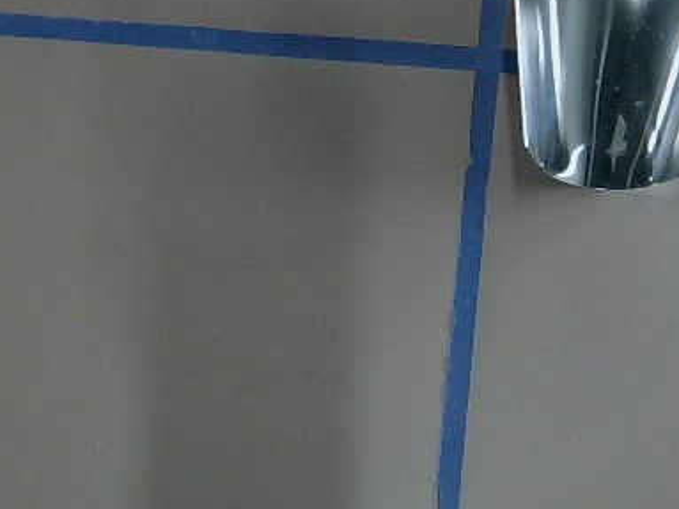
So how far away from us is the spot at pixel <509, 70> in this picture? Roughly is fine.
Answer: 0.34m
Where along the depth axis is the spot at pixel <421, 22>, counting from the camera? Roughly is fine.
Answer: 0.34m
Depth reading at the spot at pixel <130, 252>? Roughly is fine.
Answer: 0.36m
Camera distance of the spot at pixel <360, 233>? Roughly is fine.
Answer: 0.35m
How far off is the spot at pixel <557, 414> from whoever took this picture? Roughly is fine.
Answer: 0.35m
